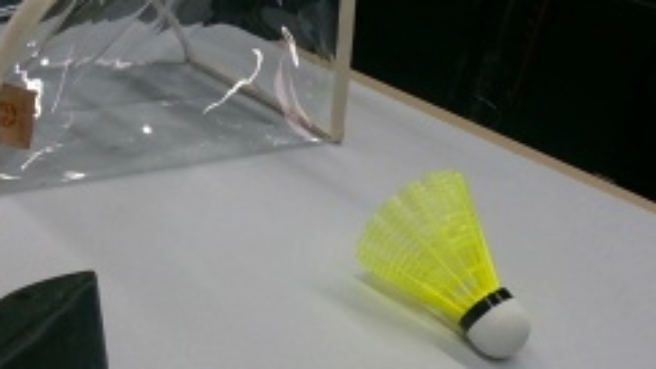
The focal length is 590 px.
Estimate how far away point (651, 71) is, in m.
1.647
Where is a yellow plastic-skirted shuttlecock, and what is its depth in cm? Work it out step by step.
Position in the image: (424, 250)
Edges: (398, 191), (467, 338)
Apparent size = sqrt((467 - 398)^2 + (338 - 191)^2) = 162 px
True size ≈ 7.1 cm
Distance from the camera = focal length * true size / apparent size = 590 * 7.1 / 162 = 25.9 cm
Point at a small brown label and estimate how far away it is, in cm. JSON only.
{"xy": [17, 99], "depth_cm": 30.1}
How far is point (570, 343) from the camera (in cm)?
28.1
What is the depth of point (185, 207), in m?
0.320
